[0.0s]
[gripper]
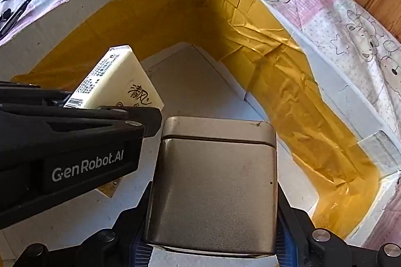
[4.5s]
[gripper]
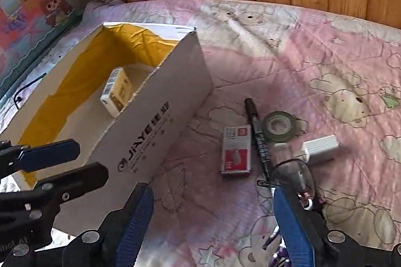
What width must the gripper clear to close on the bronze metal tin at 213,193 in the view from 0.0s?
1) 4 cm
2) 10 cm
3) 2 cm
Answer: 1
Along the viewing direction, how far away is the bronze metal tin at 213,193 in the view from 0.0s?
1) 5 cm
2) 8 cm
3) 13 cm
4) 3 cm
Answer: 2
